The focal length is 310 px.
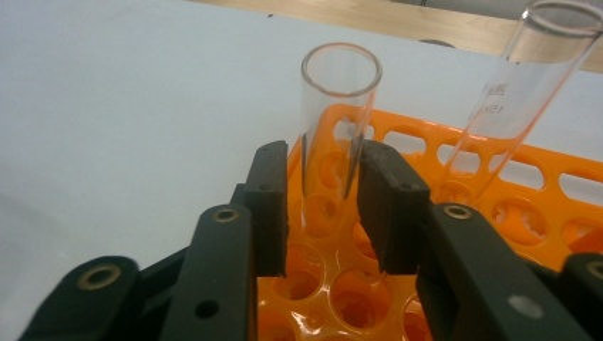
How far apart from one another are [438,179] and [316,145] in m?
0.061

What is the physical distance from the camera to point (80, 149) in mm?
200

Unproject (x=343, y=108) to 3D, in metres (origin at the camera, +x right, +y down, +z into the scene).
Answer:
(0.010, -0.015, 0.074)

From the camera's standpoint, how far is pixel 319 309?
94 mm

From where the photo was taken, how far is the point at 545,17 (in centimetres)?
6.3

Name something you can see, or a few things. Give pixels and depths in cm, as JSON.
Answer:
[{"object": "orange rack", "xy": [541, 192], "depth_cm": 11.4}]

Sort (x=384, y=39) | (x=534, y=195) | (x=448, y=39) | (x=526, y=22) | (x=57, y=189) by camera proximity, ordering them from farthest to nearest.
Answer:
(x=448, y=39), (x=384, y=39), (x=57, y=189), (x=534, y=195), (x=526, y=22)

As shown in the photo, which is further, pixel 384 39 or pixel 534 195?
pixel 384 39

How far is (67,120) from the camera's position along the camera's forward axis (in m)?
0.217

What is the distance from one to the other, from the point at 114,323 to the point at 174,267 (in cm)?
2.1

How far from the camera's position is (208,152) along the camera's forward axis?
0.195 m

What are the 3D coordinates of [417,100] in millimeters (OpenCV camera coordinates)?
(81, -50, 214)

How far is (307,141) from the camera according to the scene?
0.086m

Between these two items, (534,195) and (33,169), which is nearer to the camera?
(534,195)

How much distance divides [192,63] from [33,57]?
0.143 meters

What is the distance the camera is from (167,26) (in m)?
0.285

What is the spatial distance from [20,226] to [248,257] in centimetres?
18.1

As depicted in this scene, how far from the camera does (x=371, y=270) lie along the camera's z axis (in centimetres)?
10.1
